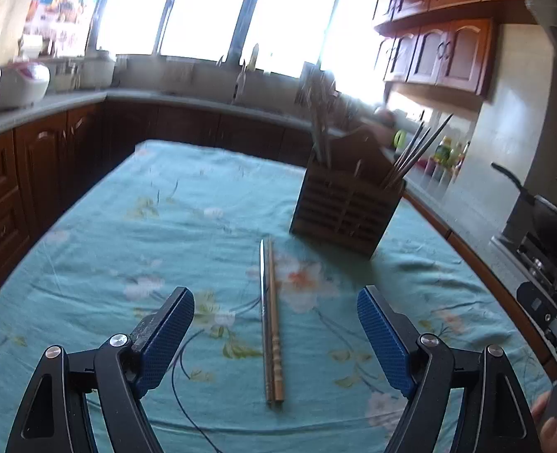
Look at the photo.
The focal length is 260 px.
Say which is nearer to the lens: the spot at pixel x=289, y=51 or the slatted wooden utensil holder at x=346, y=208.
The slatted wooden utensil holder at x=346, y=208.
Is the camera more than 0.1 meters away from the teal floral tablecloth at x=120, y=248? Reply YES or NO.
YES.
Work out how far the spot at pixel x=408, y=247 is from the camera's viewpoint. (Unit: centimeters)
45.1 centimeters.
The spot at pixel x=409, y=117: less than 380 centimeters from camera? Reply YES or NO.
YES.
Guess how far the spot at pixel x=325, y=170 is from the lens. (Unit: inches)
13.4 inches.
